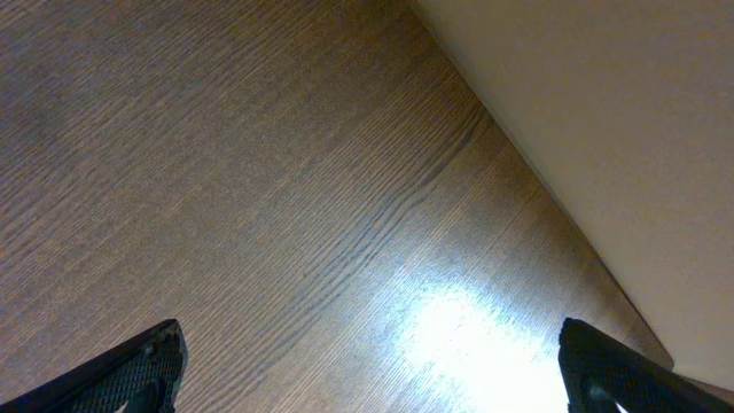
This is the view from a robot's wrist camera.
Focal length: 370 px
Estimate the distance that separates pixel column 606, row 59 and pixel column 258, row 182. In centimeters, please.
Roughly 25.1 centimeters in a straight line.
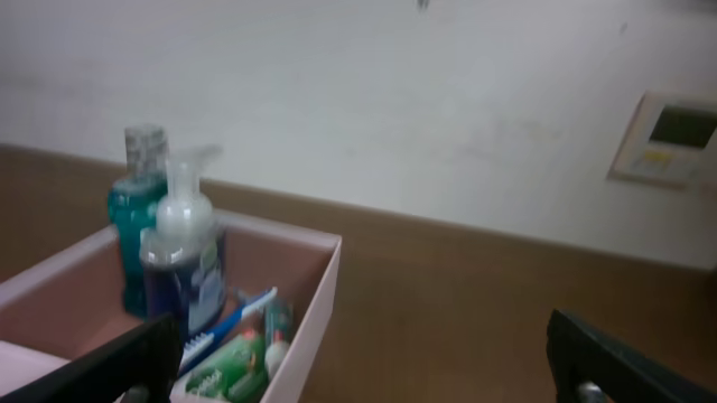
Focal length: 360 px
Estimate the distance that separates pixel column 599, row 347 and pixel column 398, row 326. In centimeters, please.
Roughly 32.8 centimeters in a straight line.
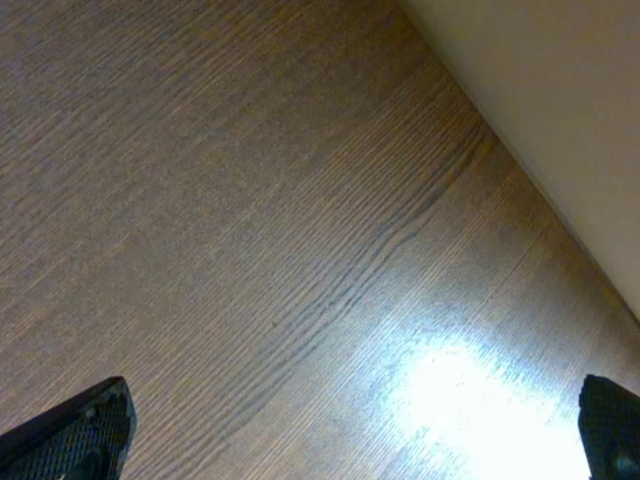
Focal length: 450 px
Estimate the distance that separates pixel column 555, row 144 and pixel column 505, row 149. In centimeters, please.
Roughly 4.4 centimeters in a straight line.
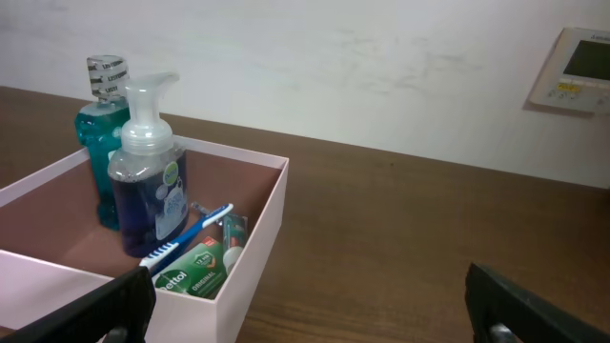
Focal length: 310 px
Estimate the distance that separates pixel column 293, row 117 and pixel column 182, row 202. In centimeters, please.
Roughly 33.6 centimeters in a straight line.
